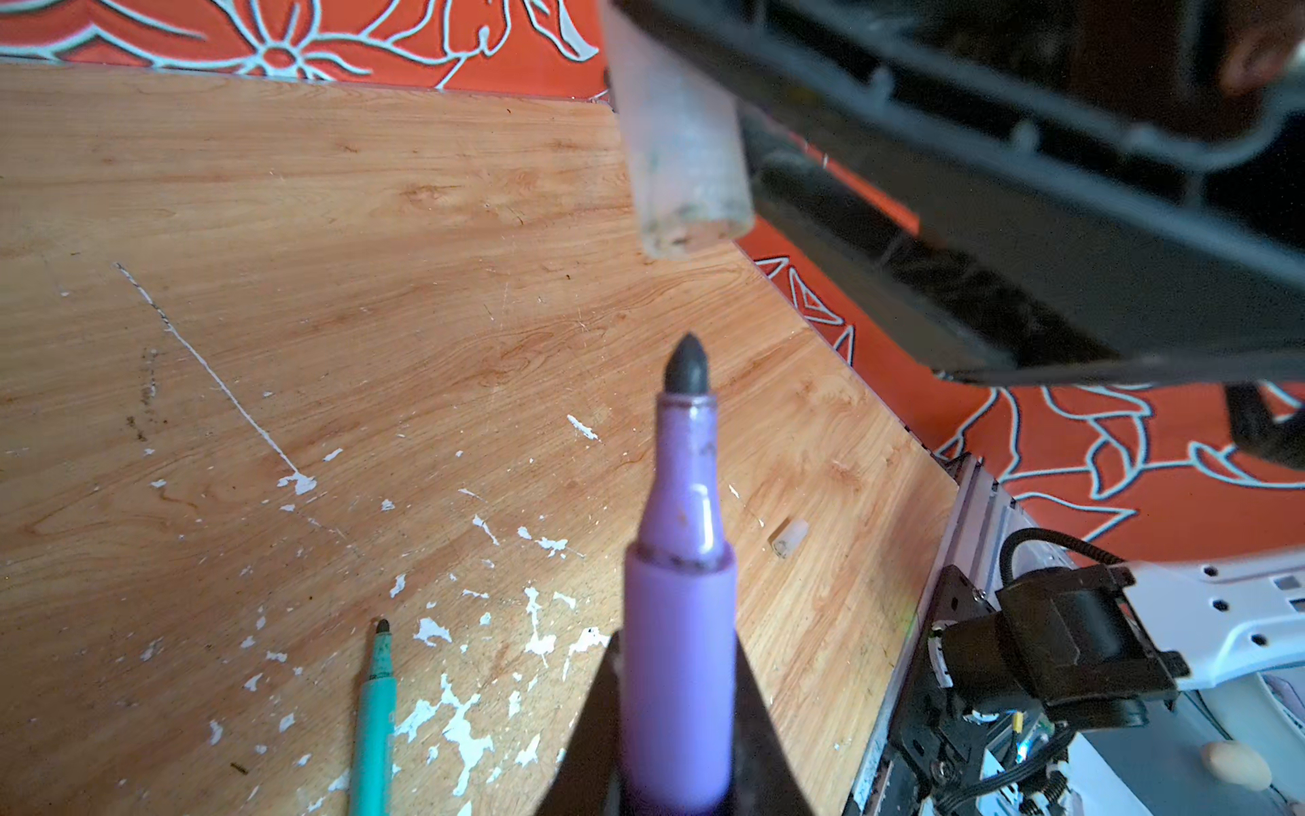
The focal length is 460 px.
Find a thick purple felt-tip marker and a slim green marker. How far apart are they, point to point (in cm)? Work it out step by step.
Thick purple felt-tip marker: pixel (681, 606), depth ≈ 5.5 cm
Slim green marker: pixel (375, 722), depth ≈ 7.3 cm
Gap in the image plane ≈ 5.5 cm
Depth gap = 7.3 − 5.5 = 1.8 cm
Straight-line distance = √(gap in the image plane² + depth gap²) = √(5.5² + 1.8²) = 5.8 cm
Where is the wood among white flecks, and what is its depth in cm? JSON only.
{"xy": [460, 729], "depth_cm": 22.9}
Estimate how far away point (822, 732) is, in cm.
31.2
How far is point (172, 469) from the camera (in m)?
0.234
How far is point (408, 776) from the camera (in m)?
0.212
